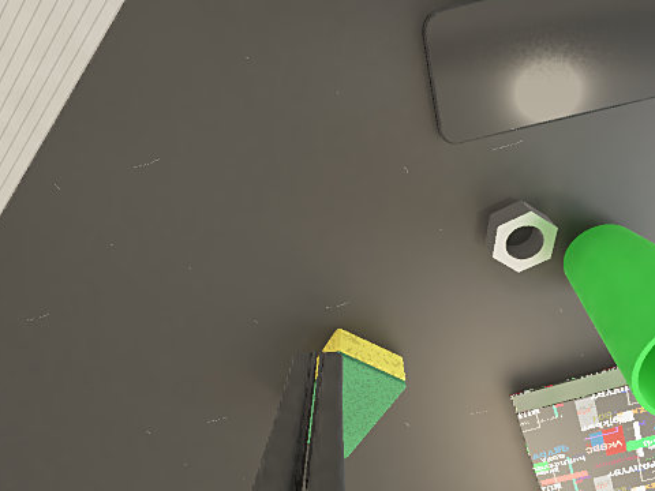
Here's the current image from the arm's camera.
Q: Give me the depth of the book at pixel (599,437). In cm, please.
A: 35.8
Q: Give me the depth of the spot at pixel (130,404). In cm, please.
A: 40.1
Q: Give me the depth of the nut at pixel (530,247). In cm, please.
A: 29.7
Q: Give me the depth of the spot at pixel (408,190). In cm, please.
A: 29.5
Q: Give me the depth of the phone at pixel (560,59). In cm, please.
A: 24.5
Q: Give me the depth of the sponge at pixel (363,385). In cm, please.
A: 33.1
